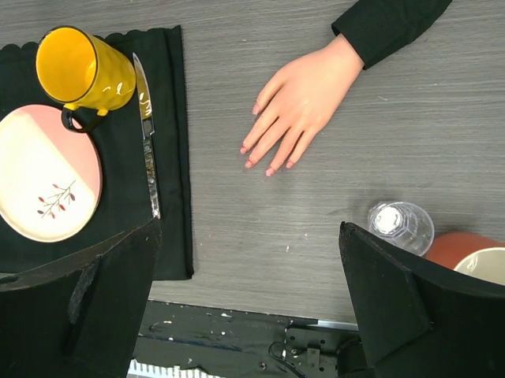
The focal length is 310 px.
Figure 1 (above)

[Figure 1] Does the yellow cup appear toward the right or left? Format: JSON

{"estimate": "left"}

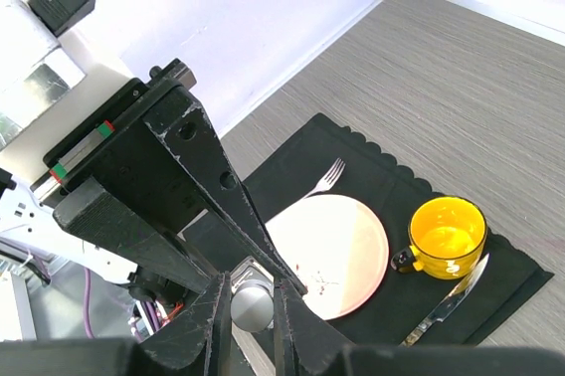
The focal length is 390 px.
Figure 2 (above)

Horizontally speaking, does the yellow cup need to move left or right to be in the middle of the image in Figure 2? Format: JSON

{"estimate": "left"}

